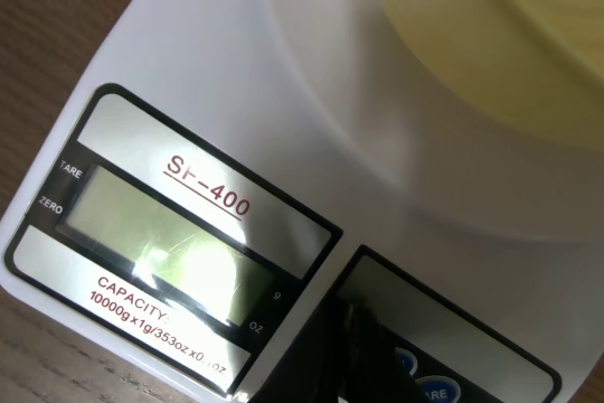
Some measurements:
1. Roughly how long would you say the display near column 175, row 242 is?
Looks like 0.051 m.
